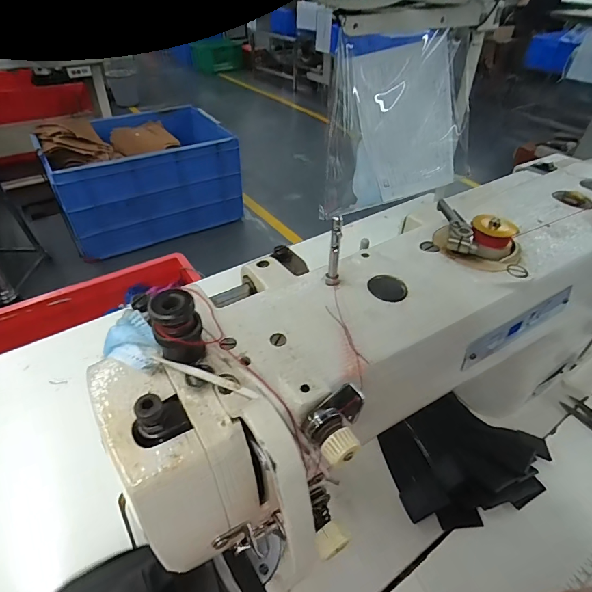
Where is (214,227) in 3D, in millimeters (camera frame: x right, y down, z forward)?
(-462, -392, 2209)

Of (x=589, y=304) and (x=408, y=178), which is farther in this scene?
(x=408, y=178)

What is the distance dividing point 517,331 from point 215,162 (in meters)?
2.062

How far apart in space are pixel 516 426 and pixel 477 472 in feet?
0.319

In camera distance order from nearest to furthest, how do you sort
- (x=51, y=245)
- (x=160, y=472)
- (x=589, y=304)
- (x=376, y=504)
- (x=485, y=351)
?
1. (x=160, y=472)
2. (x=485, y=351)
3. (x=376, y=504)
4. (x=589, y=304)
5. (x=51, y=245)

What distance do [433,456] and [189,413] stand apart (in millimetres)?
274

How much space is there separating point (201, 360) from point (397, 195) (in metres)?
0.529

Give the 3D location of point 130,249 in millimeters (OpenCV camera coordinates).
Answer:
(-839, -238, 1971)

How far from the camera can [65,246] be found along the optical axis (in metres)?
2.071

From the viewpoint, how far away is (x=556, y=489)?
0.343 meters

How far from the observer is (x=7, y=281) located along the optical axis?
1.701 m

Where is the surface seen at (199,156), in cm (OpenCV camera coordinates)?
(-50.4, -72.9, 202.1)

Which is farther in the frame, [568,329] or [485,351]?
[568,329]

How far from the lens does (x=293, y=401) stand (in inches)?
6.16

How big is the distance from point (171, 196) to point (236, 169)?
394 millimetres

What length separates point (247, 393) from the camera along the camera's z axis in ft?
0.500

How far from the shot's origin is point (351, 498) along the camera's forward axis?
341 mm

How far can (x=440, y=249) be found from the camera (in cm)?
23.6

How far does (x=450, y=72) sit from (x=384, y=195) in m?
0.203

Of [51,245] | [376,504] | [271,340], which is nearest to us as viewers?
[271,340]

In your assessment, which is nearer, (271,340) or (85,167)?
(271,340)

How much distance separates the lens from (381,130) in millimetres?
600

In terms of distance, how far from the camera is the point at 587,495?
340mm
